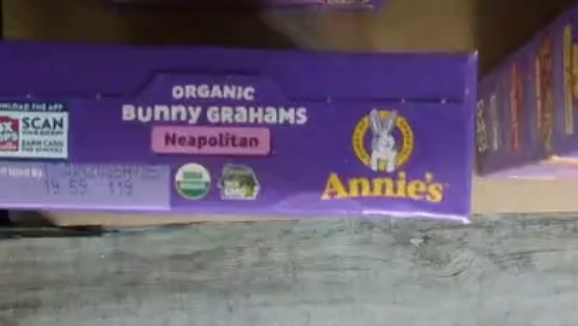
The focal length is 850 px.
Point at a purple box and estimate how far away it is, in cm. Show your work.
Pixel: (179, 131)
Edge pixels: (217, 214), (222, 48)
Size in pixels = √((222 − 217)² + (214 − 48)²) = 166 px
Actual size ≈ 4.4 cm
Distance = focal length × actual size / size in pixels = 850 × 4.4 / 166 = 22.5 cm
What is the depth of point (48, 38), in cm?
43.9
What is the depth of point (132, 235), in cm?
50.5
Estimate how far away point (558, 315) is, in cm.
47.6
